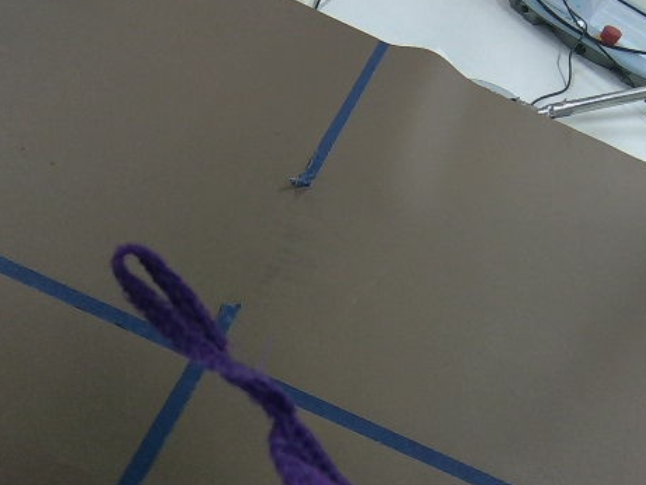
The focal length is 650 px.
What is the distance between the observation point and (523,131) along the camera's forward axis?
596 mm

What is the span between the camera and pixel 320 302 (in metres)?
0.406

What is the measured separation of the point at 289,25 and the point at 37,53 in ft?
0.721

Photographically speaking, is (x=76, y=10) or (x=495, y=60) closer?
(x=76, y=10)

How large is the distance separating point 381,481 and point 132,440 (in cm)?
12.9

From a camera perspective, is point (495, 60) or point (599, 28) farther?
point (599, 28)

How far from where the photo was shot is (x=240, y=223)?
1.409ft

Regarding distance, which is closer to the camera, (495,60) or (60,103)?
(60,103)

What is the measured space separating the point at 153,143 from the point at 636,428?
0.373 m

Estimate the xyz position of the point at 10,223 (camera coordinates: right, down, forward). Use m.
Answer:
(-0.180, -0.011, 0.383)

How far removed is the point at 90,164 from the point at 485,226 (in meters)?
0.285

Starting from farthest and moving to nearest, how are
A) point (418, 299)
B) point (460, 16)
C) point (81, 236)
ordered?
point (460, 16) → point (418, 299) → point (81, 236)

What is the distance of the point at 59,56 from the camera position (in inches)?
19.08

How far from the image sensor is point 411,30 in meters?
0.884

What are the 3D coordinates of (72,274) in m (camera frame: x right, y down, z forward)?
(-0.141, 0.018, 0.372)

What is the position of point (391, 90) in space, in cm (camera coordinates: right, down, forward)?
(6.1, -13.4, 57.8)

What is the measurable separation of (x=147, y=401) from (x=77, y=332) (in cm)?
5.5

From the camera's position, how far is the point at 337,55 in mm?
590

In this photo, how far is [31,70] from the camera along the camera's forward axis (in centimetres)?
46.8

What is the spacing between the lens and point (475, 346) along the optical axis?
41.6cm

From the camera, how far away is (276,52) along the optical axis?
56.7 centimetres

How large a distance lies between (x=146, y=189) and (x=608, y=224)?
0.372 metres

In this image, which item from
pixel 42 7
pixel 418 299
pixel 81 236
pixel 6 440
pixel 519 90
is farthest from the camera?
pixel 519 90
